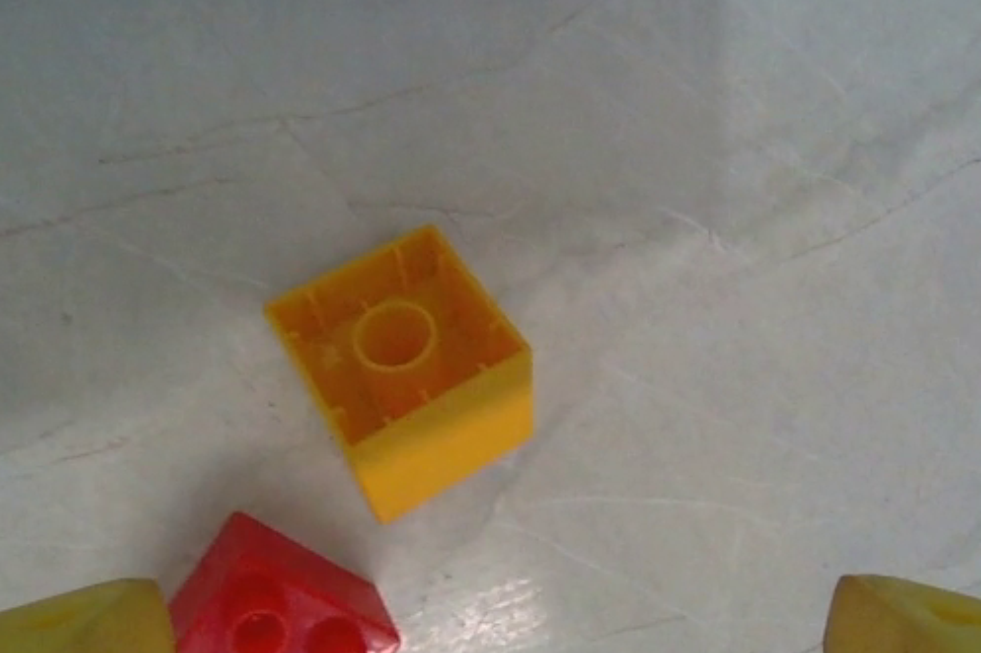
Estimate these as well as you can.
### Scanning the photo from its left edge to its right, does the centre come before or after the red sloped plastic brick @ (289,638)?
after

### With scissors working up from the picture's bottom, which of the yellow brick @ (415,367) or the red sloped plastic brick @ (289,638) do they reach first?
the red sloped plastic brick

